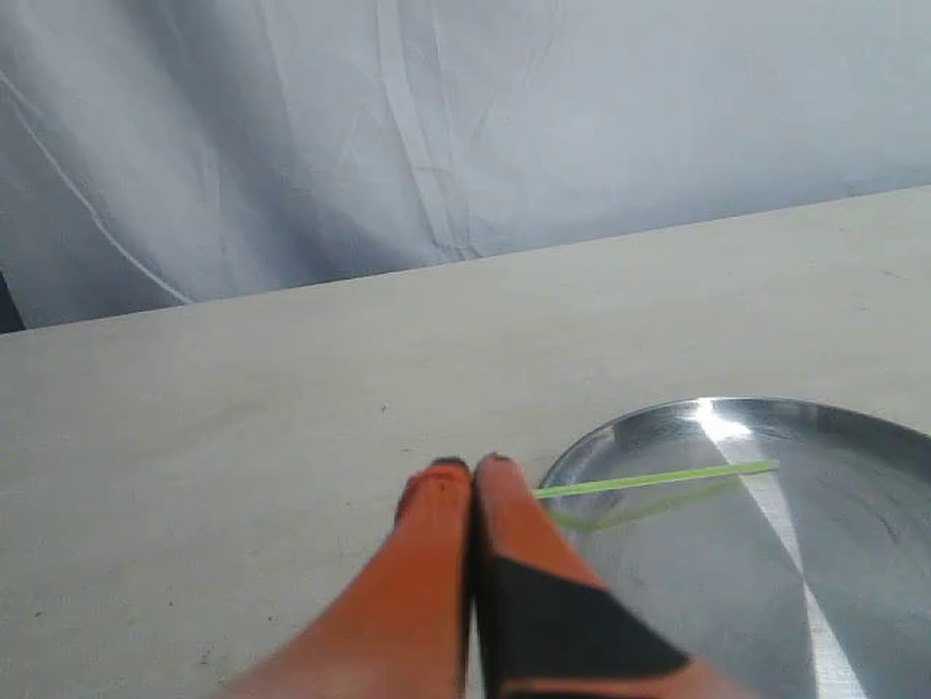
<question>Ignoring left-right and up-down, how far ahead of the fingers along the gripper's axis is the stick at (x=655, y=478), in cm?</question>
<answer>24.0 cm in the pointing direction.</answer>
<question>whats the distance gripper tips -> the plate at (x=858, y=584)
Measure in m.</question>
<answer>Looks like 0.292 m.</answer>
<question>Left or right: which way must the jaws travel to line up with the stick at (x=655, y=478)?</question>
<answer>It's right for the stick at (x=655, y=478).</answer>
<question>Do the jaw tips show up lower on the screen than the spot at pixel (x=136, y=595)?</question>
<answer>No.</answer>
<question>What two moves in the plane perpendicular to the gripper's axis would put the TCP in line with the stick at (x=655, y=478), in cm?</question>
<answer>Move 10.5 cm right and 15.1 cm down.</answer>
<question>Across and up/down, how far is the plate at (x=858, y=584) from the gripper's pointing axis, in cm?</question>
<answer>Shift 17.9 cm right and 15.9 cm down.</answer>
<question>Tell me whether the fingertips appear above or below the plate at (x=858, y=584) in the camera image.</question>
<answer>The fingertips appear above the plate at (x=858, y=584) in the camera image.</answer>
